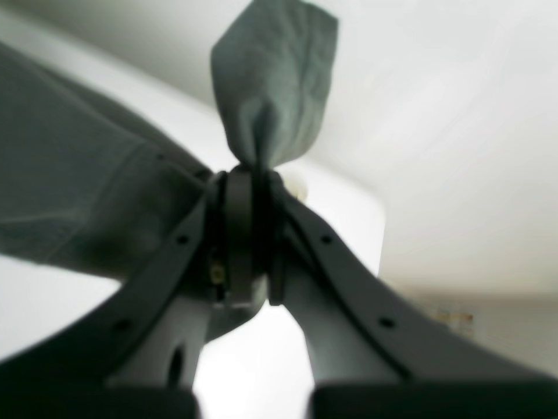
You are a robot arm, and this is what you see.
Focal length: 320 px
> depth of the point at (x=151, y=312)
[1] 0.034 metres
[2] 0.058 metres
2
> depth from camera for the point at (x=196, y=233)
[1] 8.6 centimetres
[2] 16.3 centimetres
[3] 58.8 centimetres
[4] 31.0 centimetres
1
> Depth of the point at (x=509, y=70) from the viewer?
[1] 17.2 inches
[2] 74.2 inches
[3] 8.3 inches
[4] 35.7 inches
1
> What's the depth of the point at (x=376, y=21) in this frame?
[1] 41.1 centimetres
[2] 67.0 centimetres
1
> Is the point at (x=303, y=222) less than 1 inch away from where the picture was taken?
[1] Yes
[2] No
2
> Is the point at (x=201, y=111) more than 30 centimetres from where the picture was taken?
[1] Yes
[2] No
1
